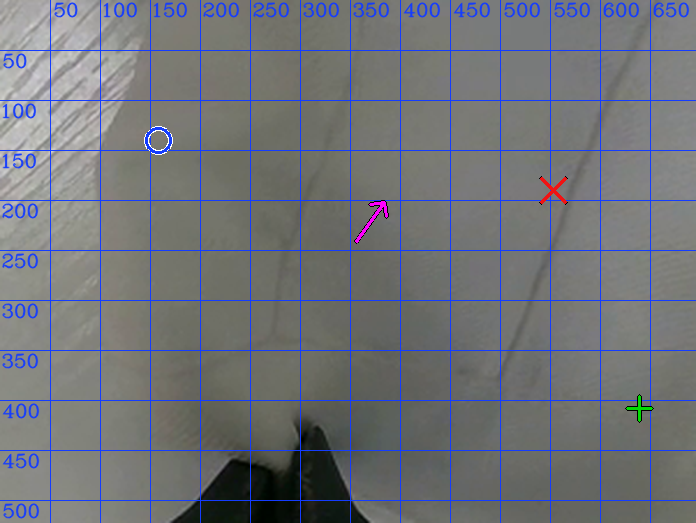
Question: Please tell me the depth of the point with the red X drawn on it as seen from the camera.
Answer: approx. 13.3cm

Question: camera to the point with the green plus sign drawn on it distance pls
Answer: approx. 14.8cm

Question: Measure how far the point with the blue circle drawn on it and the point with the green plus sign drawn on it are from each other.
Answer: approx. 8.7cm

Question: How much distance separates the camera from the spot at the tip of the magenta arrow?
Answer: approx. 13.1cm

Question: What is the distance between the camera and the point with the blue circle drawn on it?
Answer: approx. 12.4cm

